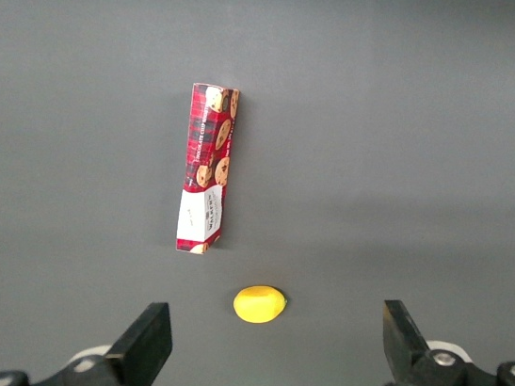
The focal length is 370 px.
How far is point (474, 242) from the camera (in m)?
0.60
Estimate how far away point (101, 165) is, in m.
0.56
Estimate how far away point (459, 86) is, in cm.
54.2
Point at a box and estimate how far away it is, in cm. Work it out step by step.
Location: (214, 109)
Edge pixels: (195, 252), (216, 85)
Size in the image = √((216 − 195)² + (252 − 85)²) = 168 px
Real size ≈ 22.8 cm
Depth = focal length × real size ÷ size in the image = 370 × 22.8 ÷ 168 = 50.2 cm
